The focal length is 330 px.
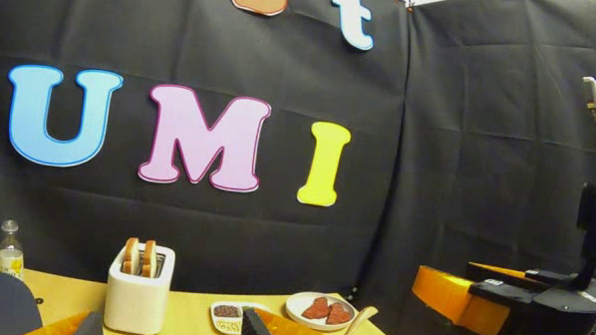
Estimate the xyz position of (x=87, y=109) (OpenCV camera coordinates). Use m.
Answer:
(-0.545, -0.186, 0.696)

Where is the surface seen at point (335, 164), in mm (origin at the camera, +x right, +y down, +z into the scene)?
(126, -13, 1057)

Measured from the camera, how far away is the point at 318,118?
1.015 metres

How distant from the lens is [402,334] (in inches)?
35.59

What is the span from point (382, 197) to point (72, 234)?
1.035 m

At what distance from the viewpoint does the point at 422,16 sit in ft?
3.525

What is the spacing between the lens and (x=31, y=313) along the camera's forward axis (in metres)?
0.277

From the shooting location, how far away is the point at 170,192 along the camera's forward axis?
2.691 feet

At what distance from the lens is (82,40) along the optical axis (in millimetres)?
673

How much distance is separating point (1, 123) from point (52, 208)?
32.2cm

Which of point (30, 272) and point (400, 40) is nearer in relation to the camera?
point (30, 272)

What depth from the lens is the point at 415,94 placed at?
3.606 ft

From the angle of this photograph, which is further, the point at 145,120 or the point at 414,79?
the point at 414,79

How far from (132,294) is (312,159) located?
695mm

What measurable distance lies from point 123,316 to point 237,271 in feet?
1.523

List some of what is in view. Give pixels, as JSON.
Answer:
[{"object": "small clear bottle", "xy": [11, 251]}]

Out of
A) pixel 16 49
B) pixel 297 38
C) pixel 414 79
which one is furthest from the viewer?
pixel 414 79

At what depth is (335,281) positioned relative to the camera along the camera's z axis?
1118 millimetres
